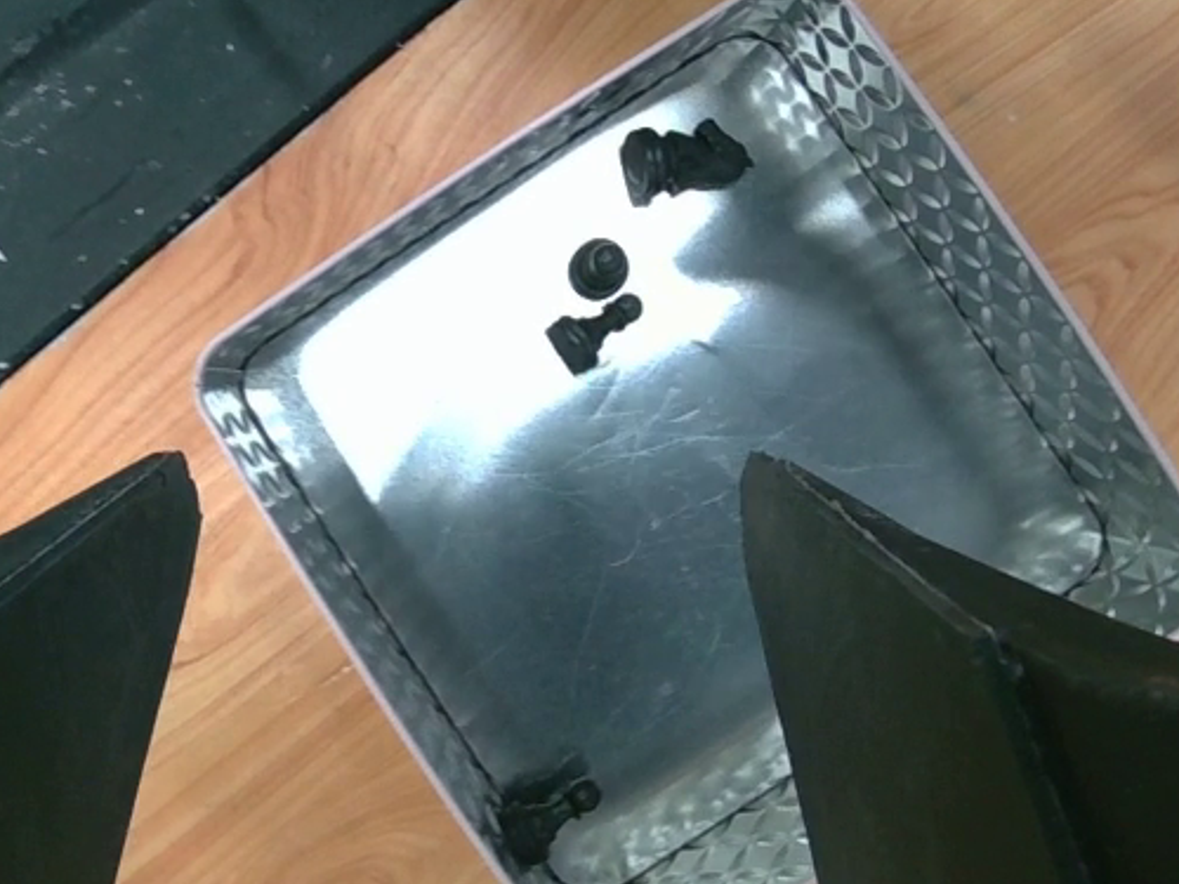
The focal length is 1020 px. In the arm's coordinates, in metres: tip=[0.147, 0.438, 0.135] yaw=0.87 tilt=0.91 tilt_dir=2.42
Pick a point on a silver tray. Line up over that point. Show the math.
Silver tray: at (496, 493)
Going straight down, the gripper lands at: (436, 446)
Offset right in the image ≈ 0.016 m
Offset up in the image ≈ -0.013 m
Image right, in the arm's axes = (cos(yaw), sin(yaw)) = (cos(0.87), sin(0.87)) = (0.645, 0.764)
Image up, in the arm's axes = (-sin(yaw), cos(yaw)) = (-0.764, 0.645)
Move = offset right * image right + offset up * image up = 0.016 * (0.645, 0.764) + (-0.013) * (-0.764, 0.645) = (0.020, 0.004) m
New position = tip + move = (0.147, 0.438) + (0.020, 0.004) = (0.167, 0.442) m
Length of the move = sqrt(0.020^2 + 0.004^2) = 0.02040 m
Already lined up (within 0.02 m)? 0.02040 >= 0.02, so no
